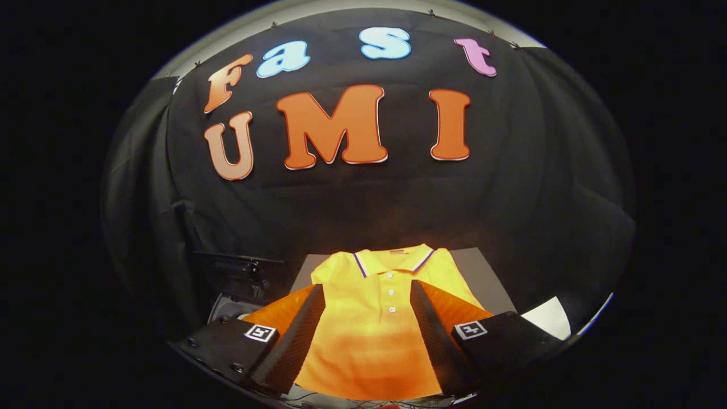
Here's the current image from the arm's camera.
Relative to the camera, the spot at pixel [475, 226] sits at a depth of 75cm.
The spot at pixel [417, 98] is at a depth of 51cm.
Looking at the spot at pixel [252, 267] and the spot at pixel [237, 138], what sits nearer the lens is the spot at pixel [252, 267].
